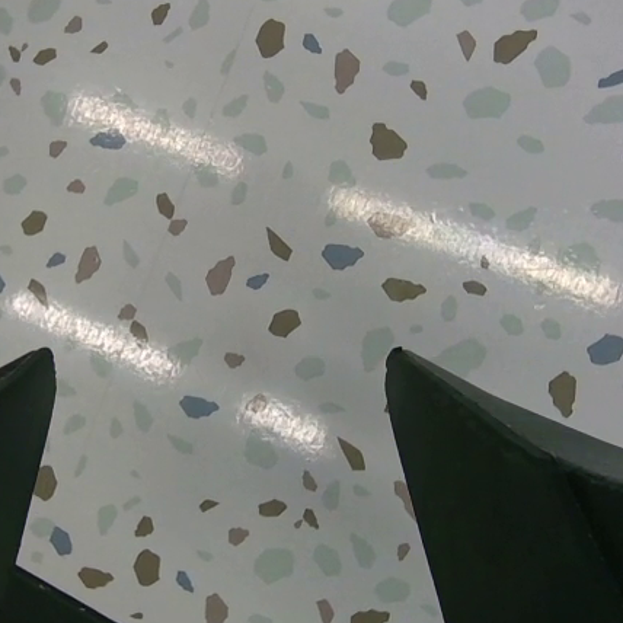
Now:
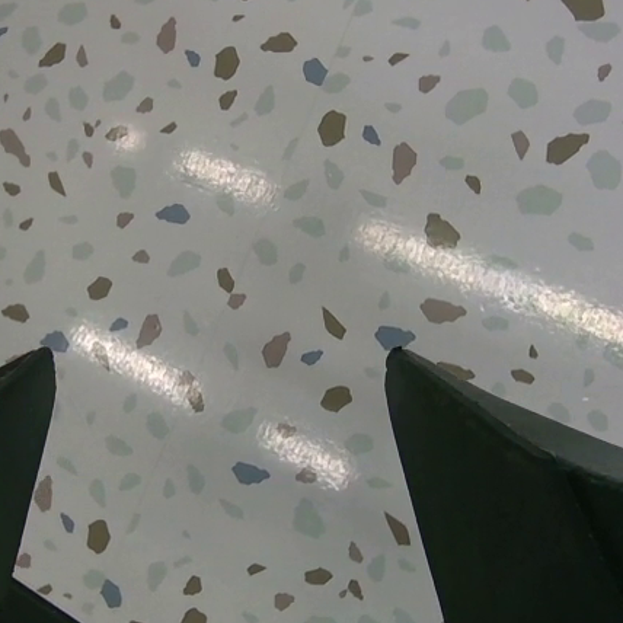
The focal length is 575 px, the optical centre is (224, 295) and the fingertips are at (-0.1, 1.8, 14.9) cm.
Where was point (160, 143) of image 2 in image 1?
[91, 64]
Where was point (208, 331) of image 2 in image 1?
[149, 260]
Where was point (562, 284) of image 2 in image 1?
[512, 190]
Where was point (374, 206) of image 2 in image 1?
[317, 118]
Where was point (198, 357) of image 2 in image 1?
[140, 288]
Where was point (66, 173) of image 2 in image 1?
out of view
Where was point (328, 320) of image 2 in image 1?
[273, 242]
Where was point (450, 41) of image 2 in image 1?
out of view
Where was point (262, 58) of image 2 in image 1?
out of view
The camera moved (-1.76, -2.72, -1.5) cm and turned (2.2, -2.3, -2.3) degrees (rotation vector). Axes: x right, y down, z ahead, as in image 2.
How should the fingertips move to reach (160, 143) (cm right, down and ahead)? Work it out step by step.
Match in image 1: (91, 64)
Lens distortion: small
With the camera's turn undone = (91, 64) rotated by (-2.2, 2.3, 2.3) degrees = (126, 86)
Shift in y = 86 - 143 = -57 px
Pixels from centre = 86 - 295 = -209 px
Depth = (focal length * move down - pixels from centre * move ahead) / shift = (575 * (-2.72) - (-209) * (-1.5)) / (-57) = (-1564 - 313.5) / (-57) = -1877.5 / (-57) = 32.9 cm
Right of the camera = (x - centre x) * depth / focal length = (160 - 224) * 32.9 / 575 = -3.7 cm
Down from the camera = (y - centre y) * depth / focal length = (143 - 295) * 32.9 / 575 = -8.7 cm
From the fingertips = (right, down, depth) - fingertips = (-3.7, -8.7, 32.9) - (-0.1, 1.8, 14.9) = (-3.6, -10.5, 18.0) cm
Between the fingers? no
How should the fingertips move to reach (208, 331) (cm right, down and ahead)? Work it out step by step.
Match in image 1: (149, 260)
Lens distortion: small
With the camera's turn undone = (149, 260) rotated by (-2.2, 2.3, 2.3) degrees = (173, 280)
Shift in y = 280 - 331 = -51 px
Pixels from centre = 280 - 295 = -15 px
Depth = (focal length * move down - pixels from centre * move ahead) / shift = (575 * (-2.72) - (-15) * (-1.5)) / (-51) = (-1564 - 22.5) / (-51) = -1586.5 / (-51) = 31.1 cm
Right of the camera = (x - centre x) * depth / focal length = (208 - 224) * 31.1 / 575 = -0.9 cm
Down from the camera = (y - centre y) * depth / focal length = (331 - 295) * 31.1 / 575 = 1.9 cm
From the fingertips = (right, down, depth) - fingertips = (-0.9, 1.9, 31.1) - (-0.1, 1.8, 14.9) = (-0.8, 0.1, 16.2) cm
Between the fingers? no
